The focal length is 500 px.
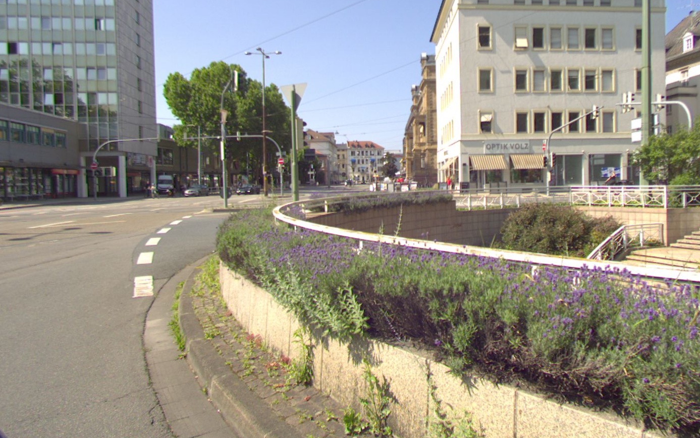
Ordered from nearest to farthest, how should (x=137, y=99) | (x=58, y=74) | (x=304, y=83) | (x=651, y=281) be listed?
(x=304, y=83) < (x=651, y=281) < (x=58, y=74) < (x=137, y=99)

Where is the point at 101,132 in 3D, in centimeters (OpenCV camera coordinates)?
(-2836, -978, 5969)

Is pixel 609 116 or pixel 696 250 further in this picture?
pixel 609 116

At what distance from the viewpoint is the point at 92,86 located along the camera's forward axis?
194 feet

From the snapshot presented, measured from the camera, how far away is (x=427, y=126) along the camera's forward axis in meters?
67.5

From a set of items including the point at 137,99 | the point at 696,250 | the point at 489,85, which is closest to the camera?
the point at 696,250

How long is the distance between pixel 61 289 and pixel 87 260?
9.96ft

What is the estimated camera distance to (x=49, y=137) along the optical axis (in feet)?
177

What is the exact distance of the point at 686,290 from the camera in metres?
15.4

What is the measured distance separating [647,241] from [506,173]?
78.8 ft

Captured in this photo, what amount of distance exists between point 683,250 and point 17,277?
20991 millimetres

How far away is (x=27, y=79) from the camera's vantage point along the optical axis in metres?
59.0

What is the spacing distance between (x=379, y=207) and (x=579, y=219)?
8.49m

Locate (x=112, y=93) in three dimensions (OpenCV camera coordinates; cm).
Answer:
(-2686, -1396, 5881)

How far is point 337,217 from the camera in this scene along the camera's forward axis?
1475cm

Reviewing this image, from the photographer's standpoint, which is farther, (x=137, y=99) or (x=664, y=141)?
(x=137, y=99)

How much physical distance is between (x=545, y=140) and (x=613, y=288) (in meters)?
28.5

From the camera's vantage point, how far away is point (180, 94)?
79686 millimetres

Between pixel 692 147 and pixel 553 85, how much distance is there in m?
30.7

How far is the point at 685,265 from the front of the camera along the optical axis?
16.6 m

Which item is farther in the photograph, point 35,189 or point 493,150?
point 35,189

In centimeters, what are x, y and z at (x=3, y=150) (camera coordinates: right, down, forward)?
(-3007, -590, 4616)

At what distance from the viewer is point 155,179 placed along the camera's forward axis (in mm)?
71858
